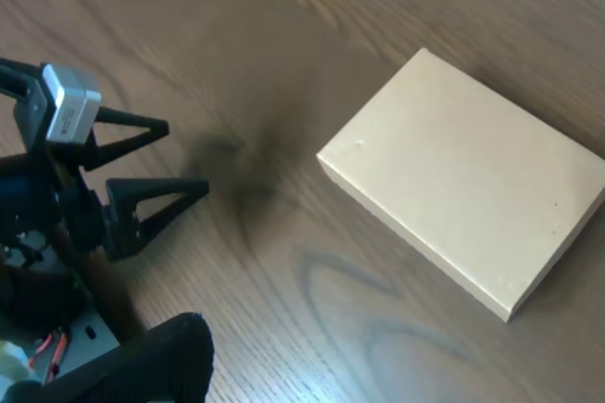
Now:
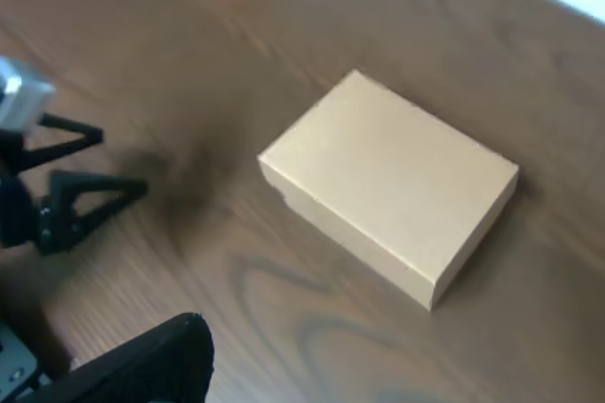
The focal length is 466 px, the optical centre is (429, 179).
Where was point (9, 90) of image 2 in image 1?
[57, 103]
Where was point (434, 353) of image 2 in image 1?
[508, 370]
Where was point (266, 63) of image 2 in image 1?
[333, 35]
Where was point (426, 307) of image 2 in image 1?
[503, 319]
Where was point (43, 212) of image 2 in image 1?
[106, 222]
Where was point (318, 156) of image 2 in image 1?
[381, 154]
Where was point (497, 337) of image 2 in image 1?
[581, 357]
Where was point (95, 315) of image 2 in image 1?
[174, 304]
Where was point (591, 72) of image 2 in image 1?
out of view
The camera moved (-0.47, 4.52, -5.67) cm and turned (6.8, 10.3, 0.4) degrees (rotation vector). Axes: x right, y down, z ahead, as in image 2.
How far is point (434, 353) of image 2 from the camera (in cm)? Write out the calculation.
In image 1: (508, 370)
Lens distortion: small
With the camera's turn undone = (508, 370) rotated by (-6.8, -10.3, -0.4) degrees = (427, 435)
Shift in y = 435 - 353 = 82 px
Pixels from centre = 435 - 179 = 256 px
Depth = (focal length * move down - pixels from centre * move ahead) / shift = (466 * 4.52 - 256 * (-5.67)) / 82 = (2106.32 - (-1451.52)) / 82 = 3557.84 / 82 = 43.4 cm
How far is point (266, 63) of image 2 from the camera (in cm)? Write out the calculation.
In image 1: (333, 35)
Lens distortion: small
With the camera's turn undone = (333, 35) rotated by (-6.8, -10.3, -0.4) degrees = (245, 89)
Shift in y = 89 - 63 = 26 px
Pixels from centre = 89 - 179 = -90 px
Depth = (focal length * move down - pixels from centre * move ahead) / shift = (466 * 4.52 - (-90) * (-5.67)) / 26 = (2106.32 - 510.3) / 26 = 1596.02 / 26 = 61.4 cm
